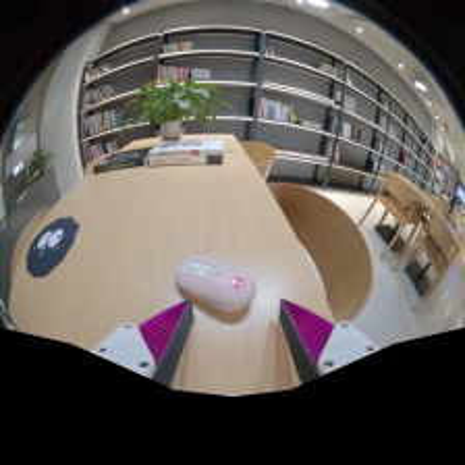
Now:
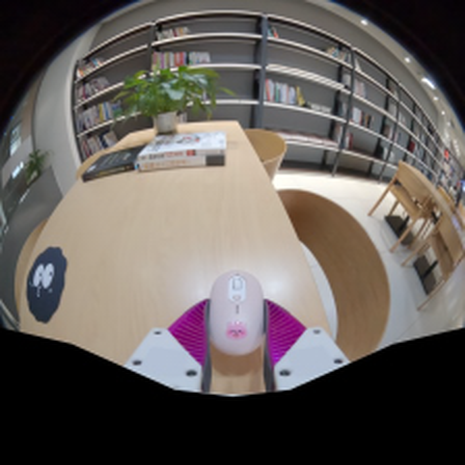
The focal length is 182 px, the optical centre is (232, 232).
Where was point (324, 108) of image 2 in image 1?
[316, 125]
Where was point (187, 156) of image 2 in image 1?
[191, 155]
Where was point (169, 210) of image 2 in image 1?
[176, 191]
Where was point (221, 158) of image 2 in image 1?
[219, 158]
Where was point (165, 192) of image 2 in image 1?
[172, 180]
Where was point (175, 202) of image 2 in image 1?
[181, 186]
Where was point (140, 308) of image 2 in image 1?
[149, 252]
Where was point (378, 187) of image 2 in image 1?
[368, 199]
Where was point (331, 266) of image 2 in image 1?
[316, 249]
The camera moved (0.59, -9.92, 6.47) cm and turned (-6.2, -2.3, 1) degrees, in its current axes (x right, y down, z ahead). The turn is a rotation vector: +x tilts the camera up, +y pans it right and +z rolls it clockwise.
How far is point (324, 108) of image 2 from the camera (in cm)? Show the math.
Same point in image 1: (316, 125)
Lens distortion: too large to triangulate
Estimated depth ~ 155.6 cm
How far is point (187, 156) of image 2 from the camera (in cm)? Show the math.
Same point in image 1: (191, 155)
Lens distortion: too large to triangulate
Estimated depth ~ 47.2 cm
